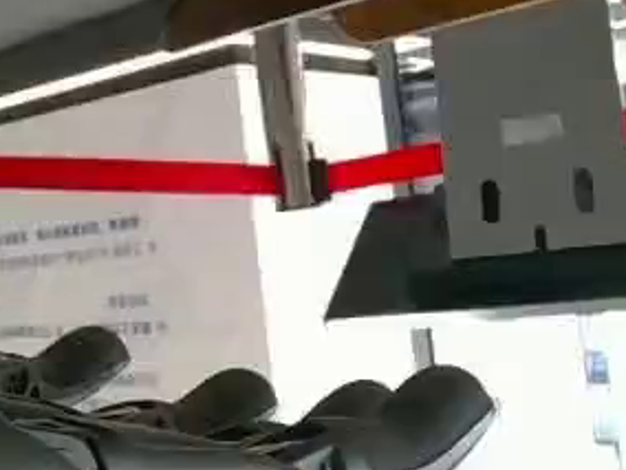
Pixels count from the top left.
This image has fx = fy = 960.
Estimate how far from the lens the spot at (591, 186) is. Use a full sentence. From the lens, the spot at (591, 186) is about 106.5 cm away.
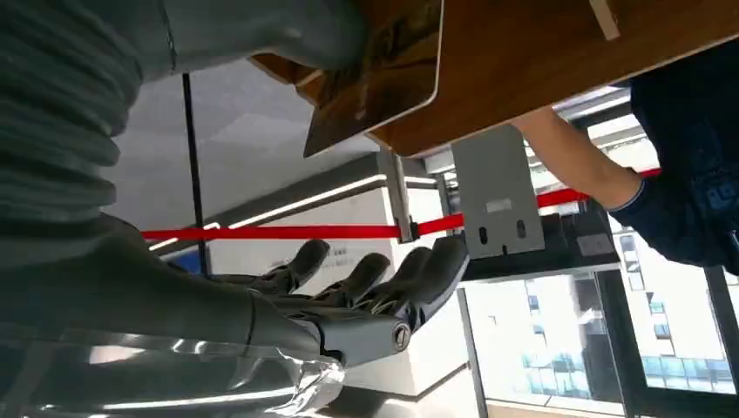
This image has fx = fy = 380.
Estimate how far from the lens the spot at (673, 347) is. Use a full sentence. From the lens, the spot at (673, 347) is about 284.1 cm away.
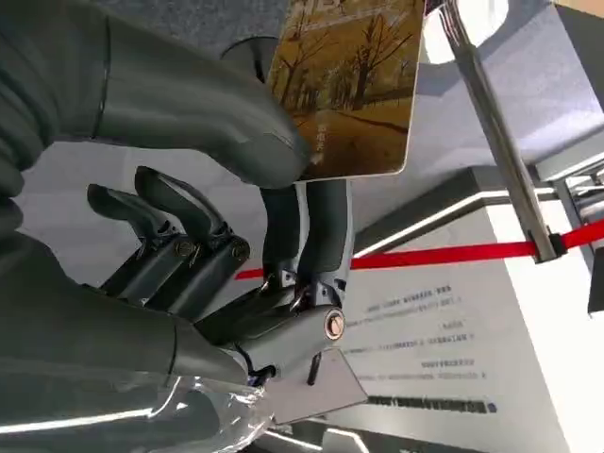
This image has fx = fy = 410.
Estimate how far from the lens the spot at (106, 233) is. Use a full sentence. From the lens, the spot at (106, 233) is about 280.2 cm away.
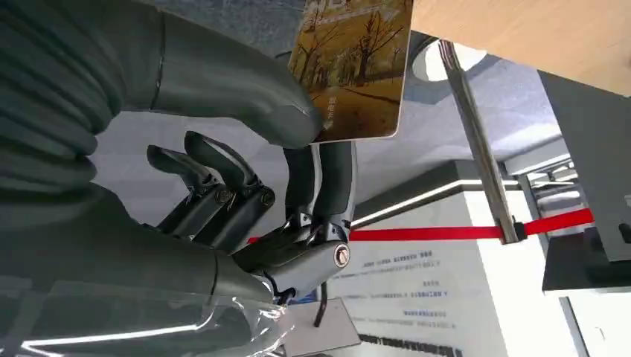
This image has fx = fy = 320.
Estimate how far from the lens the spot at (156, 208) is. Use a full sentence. From the lens, the spot at (156, 208) is about 333.4 cm away.
